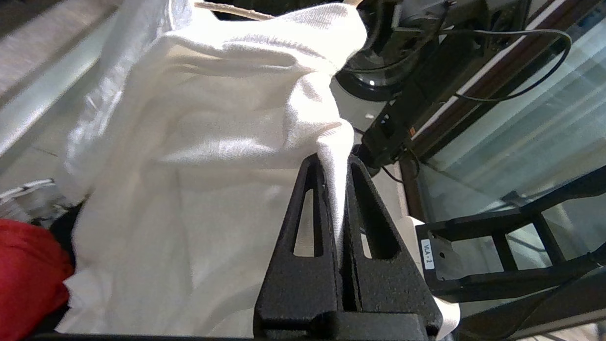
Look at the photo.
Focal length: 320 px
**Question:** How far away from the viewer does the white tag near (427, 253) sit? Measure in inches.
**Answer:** Approximately 15.4 in.

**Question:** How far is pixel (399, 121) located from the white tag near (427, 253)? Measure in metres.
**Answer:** The distance is about 0.289 m.

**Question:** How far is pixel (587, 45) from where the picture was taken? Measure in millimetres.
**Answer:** The camera is 1225 mm from pixel (587, 45).

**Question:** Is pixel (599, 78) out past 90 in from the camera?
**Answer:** No

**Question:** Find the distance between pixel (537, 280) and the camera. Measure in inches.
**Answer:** 13.1 in.

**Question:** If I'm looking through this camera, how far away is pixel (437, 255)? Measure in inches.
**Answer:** Pixel (437, 255) sits about 15.3 in away.

